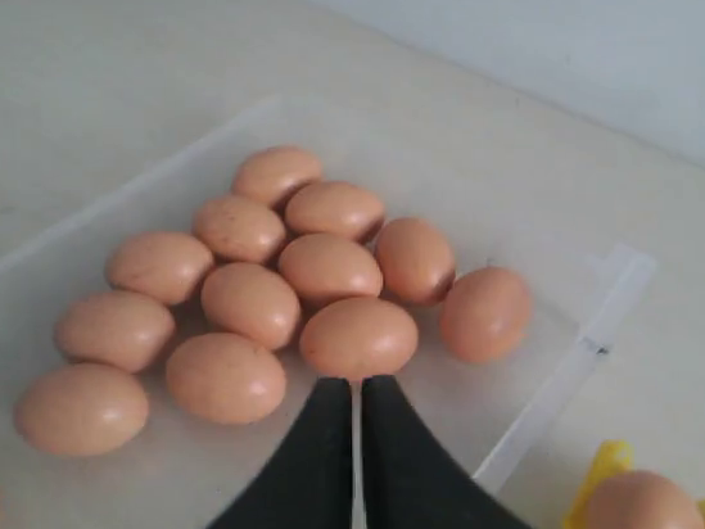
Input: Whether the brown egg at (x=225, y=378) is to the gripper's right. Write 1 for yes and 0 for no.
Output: 0
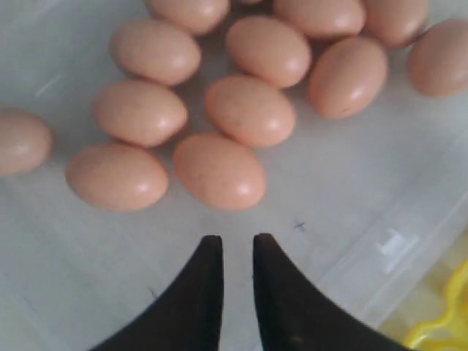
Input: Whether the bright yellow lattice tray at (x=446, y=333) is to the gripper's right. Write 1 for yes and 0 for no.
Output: 1
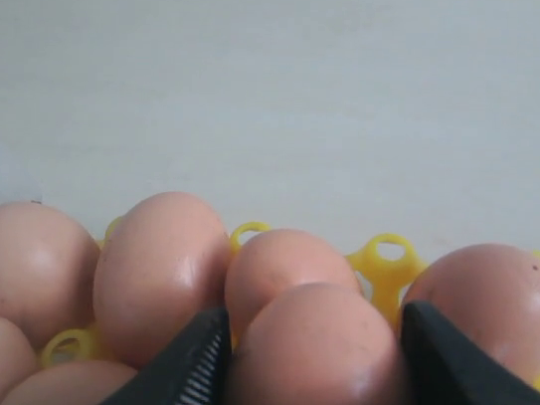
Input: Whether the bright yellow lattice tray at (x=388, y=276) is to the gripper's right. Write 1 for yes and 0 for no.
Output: 1
